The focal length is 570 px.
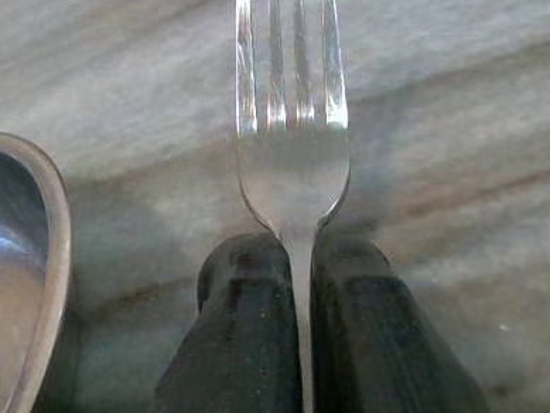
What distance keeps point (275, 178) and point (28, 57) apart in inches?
7.14

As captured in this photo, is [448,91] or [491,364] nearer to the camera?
[491,364]

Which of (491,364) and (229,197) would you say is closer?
(491,364)

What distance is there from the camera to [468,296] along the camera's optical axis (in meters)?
0.096

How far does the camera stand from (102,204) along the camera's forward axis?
0.499 ft

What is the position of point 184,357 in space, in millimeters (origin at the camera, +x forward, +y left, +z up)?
(67, 11, -18)

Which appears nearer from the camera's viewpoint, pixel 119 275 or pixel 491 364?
pixel 491 364

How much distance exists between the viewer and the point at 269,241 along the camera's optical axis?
0.337 ft

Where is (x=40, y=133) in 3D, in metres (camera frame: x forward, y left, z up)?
(0.197, 0.081, 0.025)

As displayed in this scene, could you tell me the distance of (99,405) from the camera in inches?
4.30

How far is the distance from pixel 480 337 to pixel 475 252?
1.6 cm

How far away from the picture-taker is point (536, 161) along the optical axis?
4.24 inches

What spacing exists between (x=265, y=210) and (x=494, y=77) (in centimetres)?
5.7

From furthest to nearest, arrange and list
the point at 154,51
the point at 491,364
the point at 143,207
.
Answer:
1. the point at 154,51
2. the point at 143,207
3. the point at 491,364

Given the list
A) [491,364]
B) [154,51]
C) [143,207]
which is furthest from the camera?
[154,51]

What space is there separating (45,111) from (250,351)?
17.3 cm

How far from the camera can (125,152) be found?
0.543 feet

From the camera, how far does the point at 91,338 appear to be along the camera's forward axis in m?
0.121

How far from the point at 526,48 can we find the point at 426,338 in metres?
0.081

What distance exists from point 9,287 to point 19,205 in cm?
2.1

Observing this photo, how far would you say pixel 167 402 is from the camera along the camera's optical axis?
2.37 inches

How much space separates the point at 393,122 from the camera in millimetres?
128

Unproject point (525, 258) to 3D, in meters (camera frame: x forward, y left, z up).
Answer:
(0.096, -0.041, -0.008)
